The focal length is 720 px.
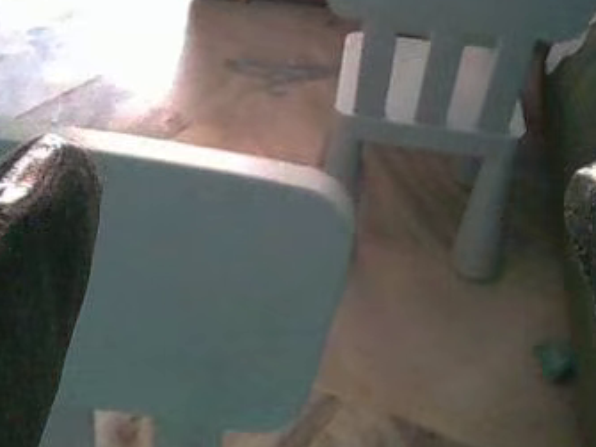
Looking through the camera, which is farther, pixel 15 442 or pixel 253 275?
pixel 253 275

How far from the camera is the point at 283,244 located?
419mm

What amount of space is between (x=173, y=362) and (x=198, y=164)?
142mm

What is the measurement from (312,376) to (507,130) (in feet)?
2.333

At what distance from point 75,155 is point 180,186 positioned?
1.048 feet

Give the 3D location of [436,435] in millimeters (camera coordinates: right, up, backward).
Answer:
(191, -287, -1038)

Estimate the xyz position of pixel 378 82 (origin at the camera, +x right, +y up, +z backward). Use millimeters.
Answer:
(117, 205, -1035)

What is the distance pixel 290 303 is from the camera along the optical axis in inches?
17.31

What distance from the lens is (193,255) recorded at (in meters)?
0.428

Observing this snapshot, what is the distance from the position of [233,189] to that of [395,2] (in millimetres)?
612

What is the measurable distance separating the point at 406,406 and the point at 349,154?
0.382 meters

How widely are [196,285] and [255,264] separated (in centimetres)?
4.0

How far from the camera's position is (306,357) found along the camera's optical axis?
0.460 m

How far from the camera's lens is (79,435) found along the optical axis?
519 mm

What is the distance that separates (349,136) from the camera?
1107 millimetres

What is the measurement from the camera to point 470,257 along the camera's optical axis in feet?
4.048

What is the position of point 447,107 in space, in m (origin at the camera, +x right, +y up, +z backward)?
(0.219, 0.170, -1.048)

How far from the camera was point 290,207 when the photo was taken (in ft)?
1.339

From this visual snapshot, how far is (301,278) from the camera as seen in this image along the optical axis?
43.0 cm
